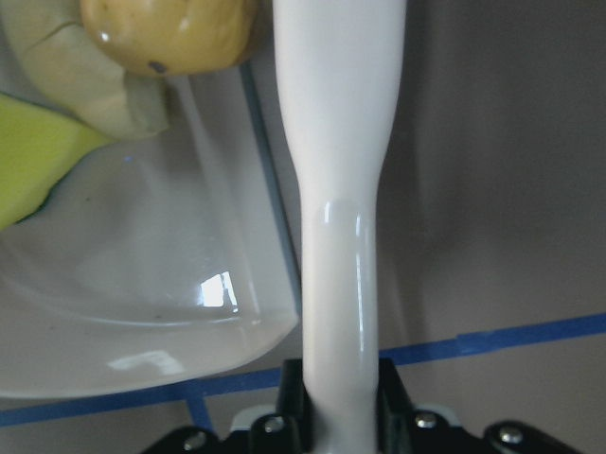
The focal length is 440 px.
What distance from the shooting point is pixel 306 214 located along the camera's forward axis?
14.3 cm

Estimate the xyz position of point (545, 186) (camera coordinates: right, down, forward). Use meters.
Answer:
(0.103, -0.018, 0.186)

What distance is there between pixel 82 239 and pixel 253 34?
5.05 inches

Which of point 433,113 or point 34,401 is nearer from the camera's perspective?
point 433,113

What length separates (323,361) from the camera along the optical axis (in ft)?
0.445

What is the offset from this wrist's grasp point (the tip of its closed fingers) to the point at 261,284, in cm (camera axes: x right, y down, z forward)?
(-3.2, -3.1, 4.9)

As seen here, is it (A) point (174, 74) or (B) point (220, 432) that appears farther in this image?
(B) point (220, 432)

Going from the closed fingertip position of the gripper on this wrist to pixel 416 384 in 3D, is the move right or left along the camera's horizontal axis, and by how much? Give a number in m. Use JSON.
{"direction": "right", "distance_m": 0.042}

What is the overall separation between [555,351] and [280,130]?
161 millimetres

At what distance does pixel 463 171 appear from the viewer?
18.8 cm

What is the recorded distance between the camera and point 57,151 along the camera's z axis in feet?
0.594

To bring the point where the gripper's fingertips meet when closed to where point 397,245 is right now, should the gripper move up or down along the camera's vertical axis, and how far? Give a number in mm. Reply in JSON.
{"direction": "up", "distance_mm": 50}

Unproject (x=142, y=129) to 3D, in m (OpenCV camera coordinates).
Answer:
(-0.068, -0.042, 0.184)

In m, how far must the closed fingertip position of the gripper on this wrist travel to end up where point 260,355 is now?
0.067

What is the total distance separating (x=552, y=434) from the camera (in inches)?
8.34

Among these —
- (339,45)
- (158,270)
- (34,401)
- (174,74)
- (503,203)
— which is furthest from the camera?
(34,401)

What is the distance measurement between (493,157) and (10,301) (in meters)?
0.230

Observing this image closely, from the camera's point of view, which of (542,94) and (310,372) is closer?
(310,372)

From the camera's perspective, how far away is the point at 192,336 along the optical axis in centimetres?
21.8

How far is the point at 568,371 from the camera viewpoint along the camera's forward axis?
20.4cm

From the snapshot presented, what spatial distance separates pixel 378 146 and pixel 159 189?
112mm

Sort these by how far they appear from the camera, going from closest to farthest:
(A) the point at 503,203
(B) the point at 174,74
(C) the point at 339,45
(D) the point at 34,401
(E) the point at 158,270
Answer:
(C) the point at 339,45
(B) the point at 174,74
(A) the point at 503,203
(E) the point at 158,270
(D) the point at 34,401

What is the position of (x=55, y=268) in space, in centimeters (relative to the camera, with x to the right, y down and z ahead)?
(-12.4, 2.0, 21.8)

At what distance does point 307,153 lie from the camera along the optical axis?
140 mm

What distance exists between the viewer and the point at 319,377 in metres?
0.136

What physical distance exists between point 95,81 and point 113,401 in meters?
0.164

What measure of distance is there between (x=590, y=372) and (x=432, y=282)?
0.085m
